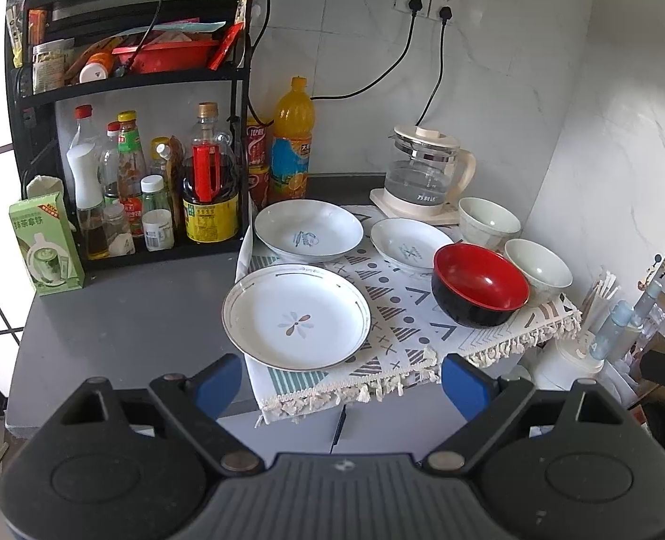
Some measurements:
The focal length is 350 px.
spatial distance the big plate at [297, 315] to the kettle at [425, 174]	16.3 inches
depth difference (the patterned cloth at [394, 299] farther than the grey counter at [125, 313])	3.9 inches
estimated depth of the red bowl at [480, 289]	22.3 inches
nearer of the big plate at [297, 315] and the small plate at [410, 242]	the big plate
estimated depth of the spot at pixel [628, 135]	30.7 inches
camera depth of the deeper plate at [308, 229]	27.4 inches
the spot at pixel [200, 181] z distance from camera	20.4 inches
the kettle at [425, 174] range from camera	27.6 inches
